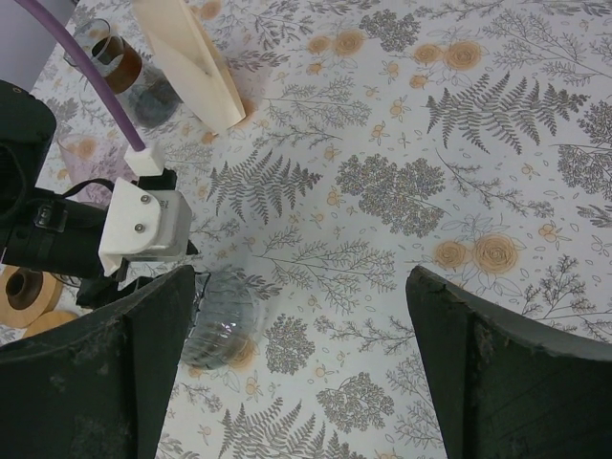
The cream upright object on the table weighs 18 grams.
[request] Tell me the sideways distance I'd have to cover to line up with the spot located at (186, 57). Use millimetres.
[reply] 135 mm to the left.
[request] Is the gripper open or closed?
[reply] The gripper is open.
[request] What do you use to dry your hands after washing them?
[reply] A towel
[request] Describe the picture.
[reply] A gripper with two dark fingers is over a patterned tablecloth, with clear glass-like items, a cream upright object and round wooden pieces on the left, near a black and white device with a purple strap.
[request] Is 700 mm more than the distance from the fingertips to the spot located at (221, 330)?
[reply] Yes.
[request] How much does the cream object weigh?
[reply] 18 grams
